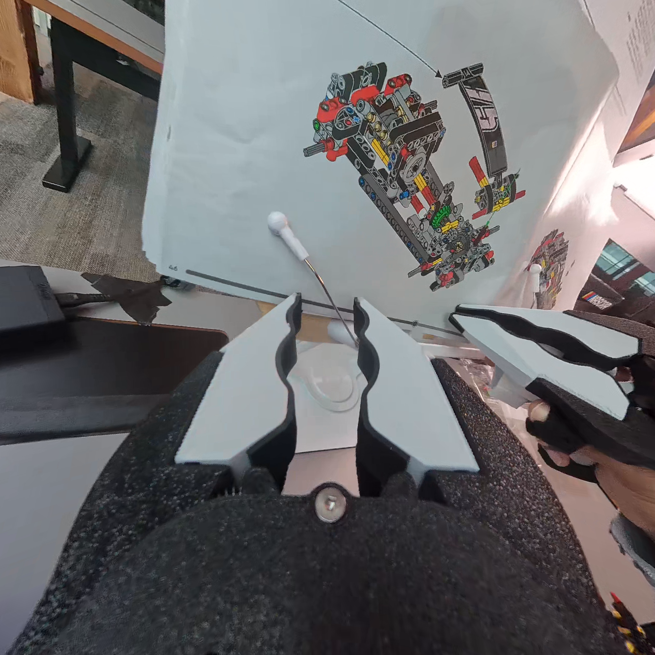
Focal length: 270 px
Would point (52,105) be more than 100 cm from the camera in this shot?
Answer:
Yes
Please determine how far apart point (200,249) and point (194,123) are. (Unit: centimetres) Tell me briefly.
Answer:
It comes to 4.9 cm.
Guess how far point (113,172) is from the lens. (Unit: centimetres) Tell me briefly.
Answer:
The depth is 150.8 cm.
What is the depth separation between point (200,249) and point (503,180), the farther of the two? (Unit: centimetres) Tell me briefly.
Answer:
It's 4.3 cm farther away.
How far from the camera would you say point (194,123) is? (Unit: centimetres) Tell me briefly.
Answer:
I'd say 10.9 cm.
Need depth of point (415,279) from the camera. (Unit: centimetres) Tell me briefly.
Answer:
Its depth is about 17.8 cm.
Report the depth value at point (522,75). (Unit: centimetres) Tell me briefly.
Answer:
Roughly 15.0 cm from the viewpoint.
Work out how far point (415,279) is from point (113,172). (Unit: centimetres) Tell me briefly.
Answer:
The distance is about 198.9 cm.
